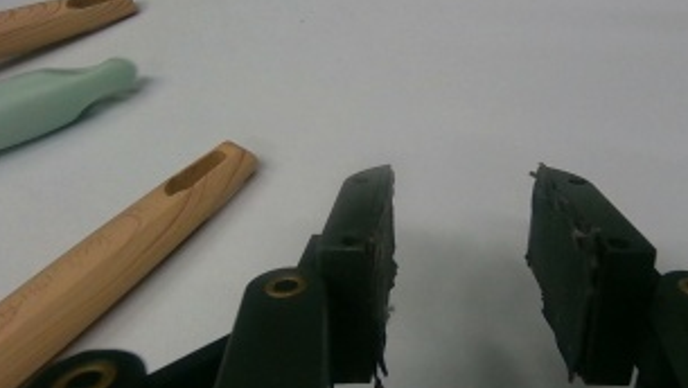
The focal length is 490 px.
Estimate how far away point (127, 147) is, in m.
0.198
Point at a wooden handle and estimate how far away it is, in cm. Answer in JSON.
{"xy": [30, 325], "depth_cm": 12.7}
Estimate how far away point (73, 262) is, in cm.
13.8
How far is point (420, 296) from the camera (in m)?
0.138
